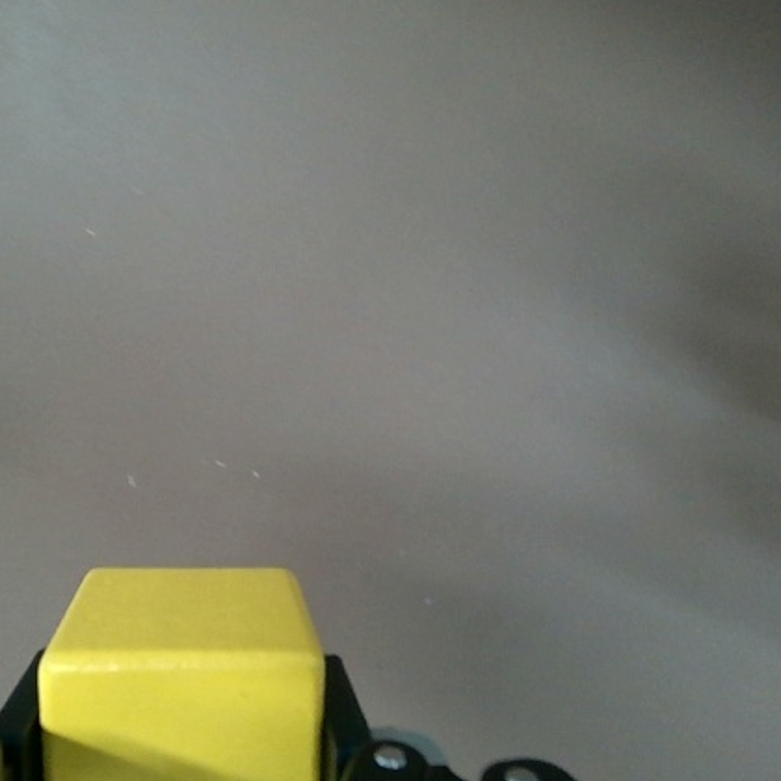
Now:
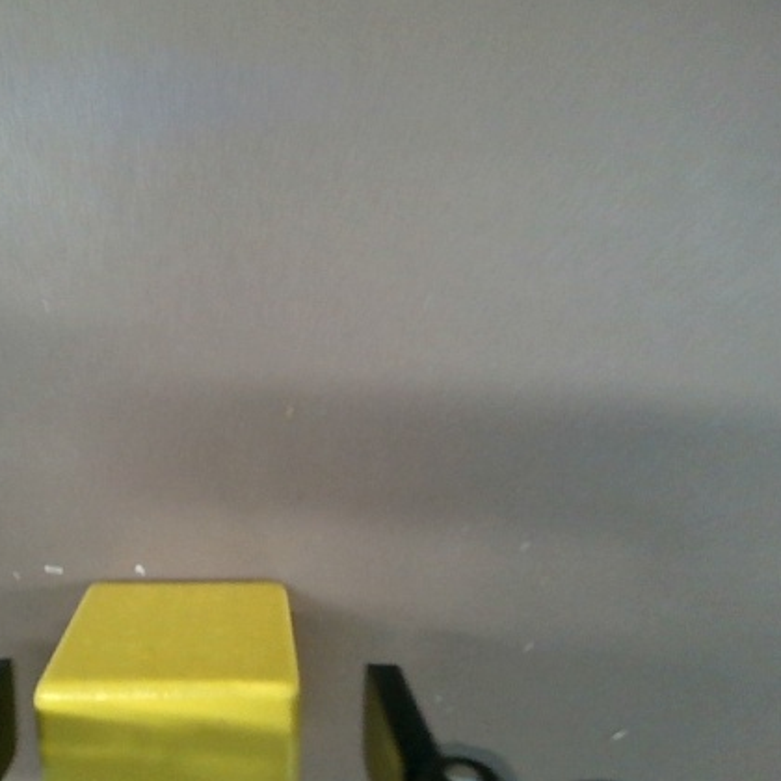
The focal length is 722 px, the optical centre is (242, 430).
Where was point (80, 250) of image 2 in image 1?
[279, 338]
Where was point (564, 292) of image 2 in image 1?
[460, 411]
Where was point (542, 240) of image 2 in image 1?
[457, 388]
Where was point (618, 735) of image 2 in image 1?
[432, 598]
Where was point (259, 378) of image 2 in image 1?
[333, 408]
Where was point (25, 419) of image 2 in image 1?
[234, 396]
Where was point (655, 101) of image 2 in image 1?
[514, 350]
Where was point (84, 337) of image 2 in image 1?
[269, 372]
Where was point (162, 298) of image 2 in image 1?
[305, 366]
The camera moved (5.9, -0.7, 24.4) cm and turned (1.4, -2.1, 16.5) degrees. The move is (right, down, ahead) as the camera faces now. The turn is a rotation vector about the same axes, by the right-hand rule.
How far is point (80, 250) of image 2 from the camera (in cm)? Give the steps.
Match in image 1: (279, 338)
Lens distortion: small
Corrected for the turn = (279, 338) rotated by (-1.4, 2.1, -16.5) degrees = (280, 345)
Disparity in x = 280 − 80 = 200 px
Pixels from centre = 280 − 242 = 38 px
Depth = (focal length × move right − pixels from centre × move ahead) ÷ disparity = (722 × 5.9 − 38 × 24.4) ÷ 200 = (4259.8 − 927.2) ÷ 200 = 3332.6 ÷ 200 = 16.7 cm
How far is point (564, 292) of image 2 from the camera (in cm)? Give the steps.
Match in image 1: (460, 411)
Lens distortion: small
Corrected for the turn = (460, 411) rotated by (-1.4, 2.1, -16.5) degrees = (476, 363)
Disparity in x = 476 − 564 = -88 px
Pixels from centre = 476 − 242 = 234 px
Depth = (focal length × move right − pixels from centre × move ahead) ÷ disparity = (722 × 5.9 − 234 × 24.4) ÷ (-88) = (4259.8 − 5709.6) ÷ (-88) = -1449.8 ÷ (-88) = 16.5 cm
